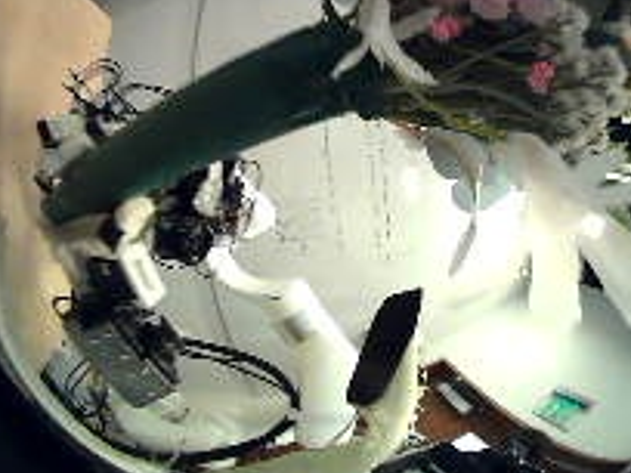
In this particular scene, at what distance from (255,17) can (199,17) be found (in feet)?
0.945

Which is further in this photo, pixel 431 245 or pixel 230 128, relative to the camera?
pixel 431 245

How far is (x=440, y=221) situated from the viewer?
4.308ft

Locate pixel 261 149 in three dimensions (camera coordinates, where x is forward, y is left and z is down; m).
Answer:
(1.022, 0.257, -0.374)

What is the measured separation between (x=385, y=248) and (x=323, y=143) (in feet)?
2.173

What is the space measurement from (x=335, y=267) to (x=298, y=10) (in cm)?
134.4

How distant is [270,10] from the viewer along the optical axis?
2.561 ft

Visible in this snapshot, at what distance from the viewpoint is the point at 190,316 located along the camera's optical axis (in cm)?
124.9

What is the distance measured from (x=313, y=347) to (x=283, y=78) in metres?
0.420

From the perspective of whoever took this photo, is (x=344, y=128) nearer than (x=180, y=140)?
No

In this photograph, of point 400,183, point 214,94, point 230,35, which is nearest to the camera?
point 214,94

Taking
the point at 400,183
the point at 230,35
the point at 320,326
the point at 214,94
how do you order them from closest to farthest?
the point at 214,94 → the point at 320,326 → the point at 230,35 → the point at 400,183

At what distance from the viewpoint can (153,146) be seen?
0.075 m

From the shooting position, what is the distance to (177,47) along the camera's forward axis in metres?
0.790

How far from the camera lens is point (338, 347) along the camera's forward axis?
0.410 m

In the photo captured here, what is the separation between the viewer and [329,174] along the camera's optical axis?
1107mm

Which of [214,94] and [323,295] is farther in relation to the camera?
[323,295]

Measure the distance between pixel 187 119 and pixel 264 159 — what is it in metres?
1.032

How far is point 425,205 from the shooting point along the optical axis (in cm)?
125.8

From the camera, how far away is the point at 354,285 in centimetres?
133.6

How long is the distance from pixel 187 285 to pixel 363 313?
951mm

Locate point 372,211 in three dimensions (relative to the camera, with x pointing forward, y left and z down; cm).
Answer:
(120.8, -29.3, -11.9)

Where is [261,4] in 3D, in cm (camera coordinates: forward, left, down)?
(76.1, 33.8, -106.5)
